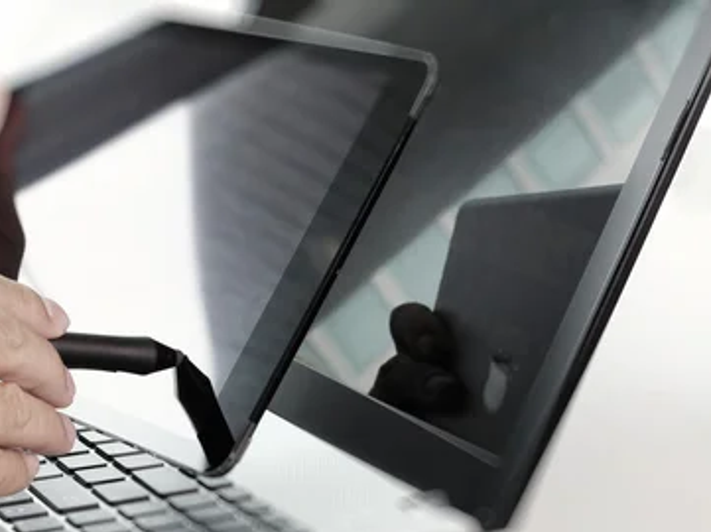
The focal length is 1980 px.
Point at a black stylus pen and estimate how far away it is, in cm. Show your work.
Location: (115, 353)
Opposite edges: (52, 343), (182, 359)
Size in pixels = sqrt((182 - 52)^2 + (359 - 343)^2) = 131 px
Real size: about 4.2 cm
Depth = focal length * real size / size in pixels = 1980 * 4.2 / 131 = 63.5 cm
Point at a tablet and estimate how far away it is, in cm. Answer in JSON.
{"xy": [190, 201], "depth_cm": 71.3}
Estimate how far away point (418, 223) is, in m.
0.687
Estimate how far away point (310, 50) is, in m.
0.693
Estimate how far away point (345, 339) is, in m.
0.701
